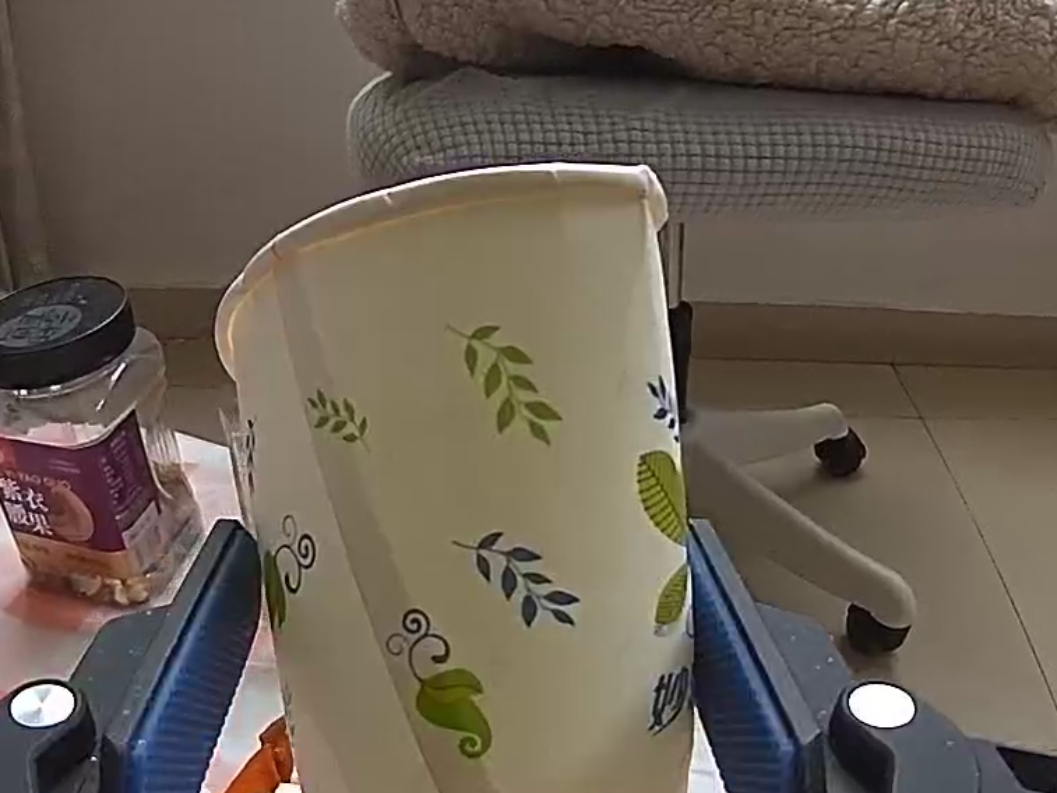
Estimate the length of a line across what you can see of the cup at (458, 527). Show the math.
Actual size ≈ 5.3 cm
Opposite edges: (258, 541), (684, 513)
Apparent size = √((684 - 258)² + (541 - 513)²) = 427 px
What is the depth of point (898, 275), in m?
1.199
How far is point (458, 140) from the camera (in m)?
0.445
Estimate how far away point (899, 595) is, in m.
0.666
